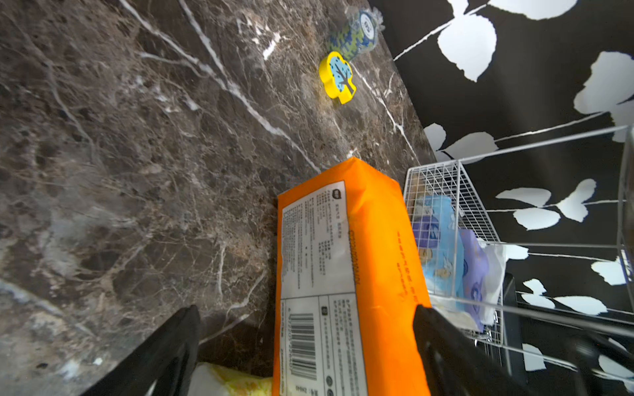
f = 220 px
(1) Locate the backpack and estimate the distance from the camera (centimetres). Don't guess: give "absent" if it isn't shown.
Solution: absent
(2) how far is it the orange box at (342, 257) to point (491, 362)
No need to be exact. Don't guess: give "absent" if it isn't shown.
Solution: About 9 cm
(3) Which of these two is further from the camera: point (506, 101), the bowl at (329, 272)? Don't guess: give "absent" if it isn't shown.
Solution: absent
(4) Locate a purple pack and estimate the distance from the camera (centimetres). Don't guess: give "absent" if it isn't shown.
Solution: (475, 261), 37 cm
